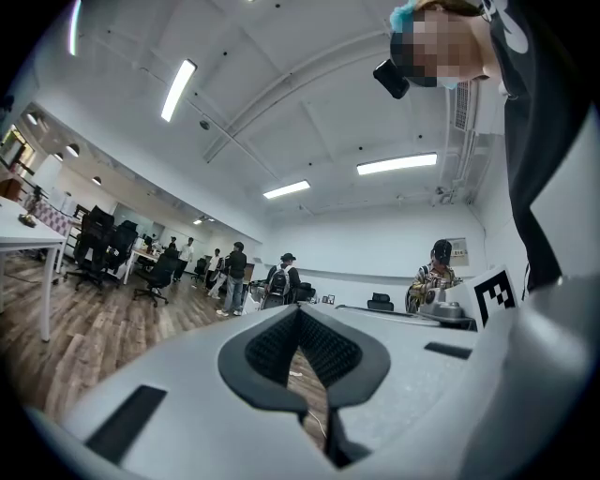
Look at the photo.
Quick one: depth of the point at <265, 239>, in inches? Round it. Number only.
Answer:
191
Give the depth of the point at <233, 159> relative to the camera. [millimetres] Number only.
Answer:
3076
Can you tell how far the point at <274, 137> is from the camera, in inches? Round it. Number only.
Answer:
96
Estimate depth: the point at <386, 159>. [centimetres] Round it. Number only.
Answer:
173
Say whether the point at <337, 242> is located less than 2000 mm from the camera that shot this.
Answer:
Nope.
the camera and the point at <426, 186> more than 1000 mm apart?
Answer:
Yep.
